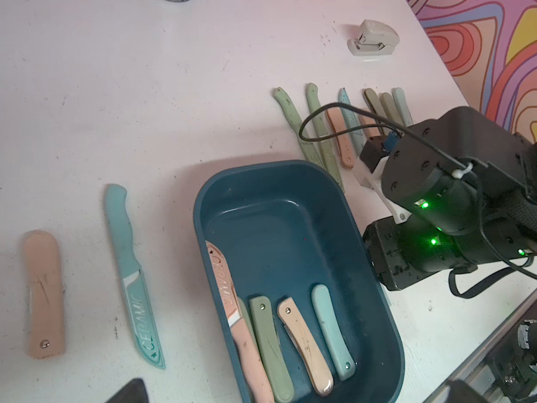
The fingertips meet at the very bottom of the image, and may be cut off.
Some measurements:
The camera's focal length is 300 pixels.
Which direction and how far sideways to align the fingertips with the teal knife seen at [132, 274]?
My estimate is 5.8in left.
How far into the scene is the teal knife seen at [132, 274], counting from the camera?
About 10.8in from the camera.
